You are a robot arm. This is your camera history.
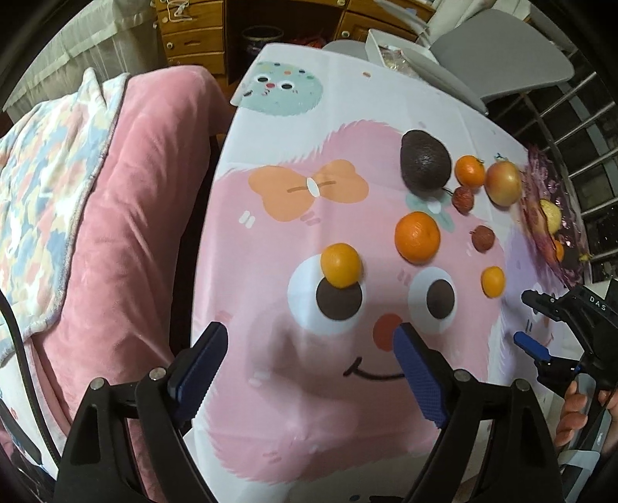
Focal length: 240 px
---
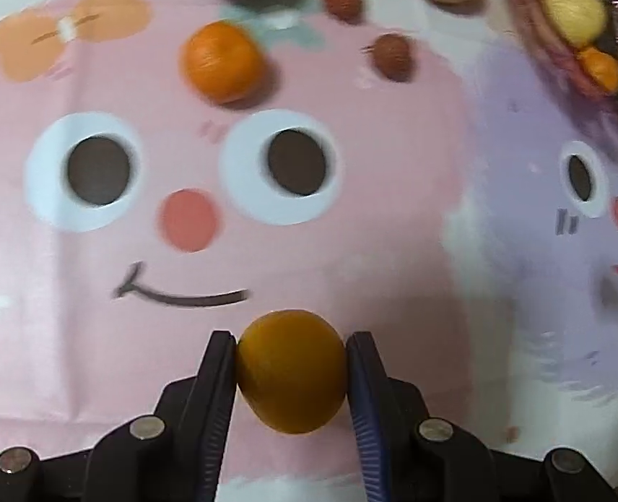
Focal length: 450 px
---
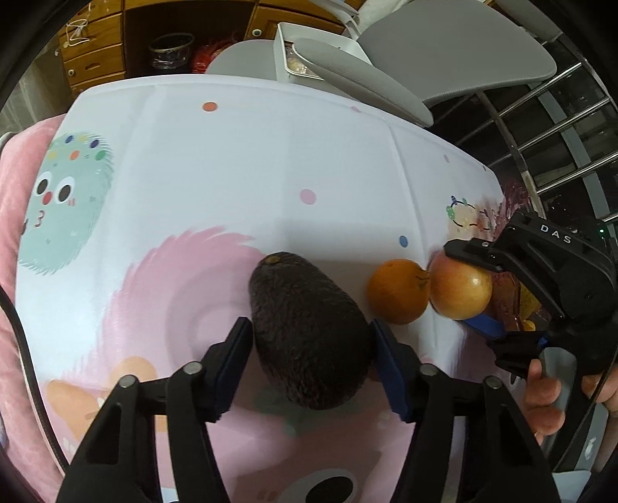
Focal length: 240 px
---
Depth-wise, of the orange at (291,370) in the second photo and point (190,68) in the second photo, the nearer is the orange at (291,370) in the second photo.
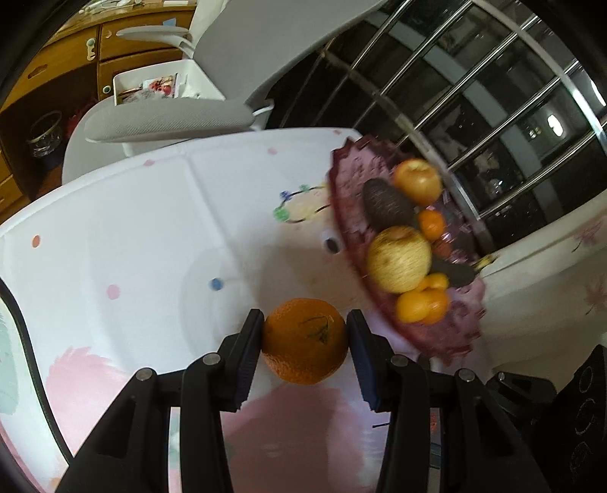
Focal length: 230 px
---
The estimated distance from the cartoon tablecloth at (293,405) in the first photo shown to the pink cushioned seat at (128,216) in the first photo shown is 37.4 centimetres.
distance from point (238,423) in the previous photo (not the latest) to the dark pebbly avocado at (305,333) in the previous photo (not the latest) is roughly 8.3 centimetres
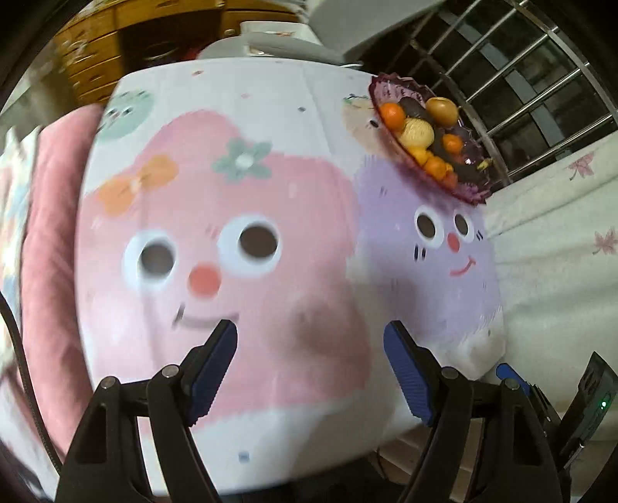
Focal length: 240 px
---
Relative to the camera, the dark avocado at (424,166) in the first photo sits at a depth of 19.0 centimetres.
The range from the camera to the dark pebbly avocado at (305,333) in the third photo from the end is 9.2 centimetres.
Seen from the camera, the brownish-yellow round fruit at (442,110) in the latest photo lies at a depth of 31.0 centimetres.
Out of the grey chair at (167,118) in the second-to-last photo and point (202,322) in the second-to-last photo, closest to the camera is point (202,322) in the second-to-last photo.
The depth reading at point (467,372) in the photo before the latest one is 6.1 centimetres.
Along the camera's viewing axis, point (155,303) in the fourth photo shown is 15.6 centimetres out.
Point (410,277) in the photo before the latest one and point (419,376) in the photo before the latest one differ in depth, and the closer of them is point (419,376) in the photo before the latest one.
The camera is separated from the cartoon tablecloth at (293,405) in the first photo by 17.6 centimetres.
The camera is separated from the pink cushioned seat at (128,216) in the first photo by 30.9 centimetres.
